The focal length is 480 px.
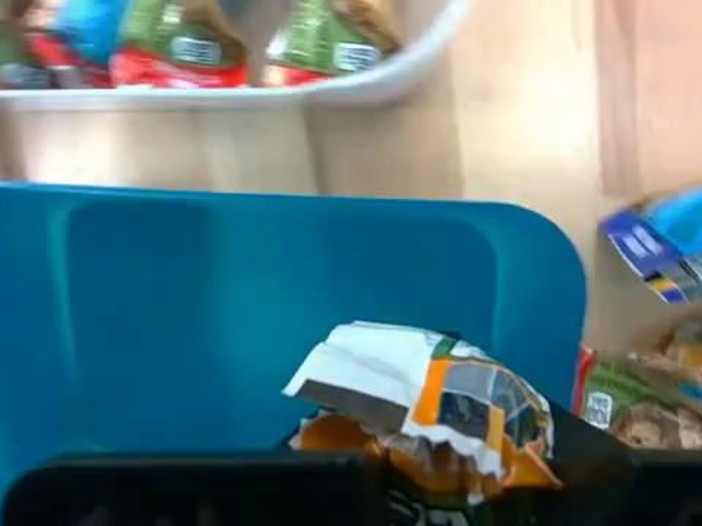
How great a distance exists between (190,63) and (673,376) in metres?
0.173

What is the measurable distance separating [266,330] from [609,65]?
145mm

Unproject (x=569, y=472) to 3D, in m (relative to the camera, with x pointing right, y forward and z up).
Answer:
(0.021, 0.043, -0.020)

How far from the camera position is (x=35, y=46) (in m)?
0.153

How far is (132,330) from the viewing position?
182 millimetres

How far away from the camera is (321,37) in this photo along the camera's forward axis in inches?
5.42

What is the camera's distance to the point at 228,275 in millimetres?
173

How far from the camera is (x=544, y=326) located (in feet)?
0.496

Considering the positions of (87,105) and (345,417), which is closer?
(345,417)

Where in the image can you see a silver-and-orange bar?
[435,409]

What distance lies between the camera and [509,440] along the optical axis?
0.058 metres

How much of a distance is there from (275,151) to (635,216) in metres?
0.121

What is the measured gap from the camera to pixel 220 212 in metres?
0.169

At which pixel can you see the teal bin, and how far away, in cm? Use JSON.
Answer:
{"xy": [199, 322], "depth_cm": 17.8}

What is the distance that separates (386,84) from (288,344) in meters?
0.095

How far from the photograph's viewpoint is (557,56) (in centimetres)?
14.7

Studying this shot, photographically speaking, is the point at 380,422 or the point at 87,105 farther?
the point at 87,105

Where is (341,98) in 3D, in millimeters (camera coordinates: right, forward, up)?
(-3, 152, 52)

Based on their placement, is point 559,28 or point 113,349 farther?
point 113,349
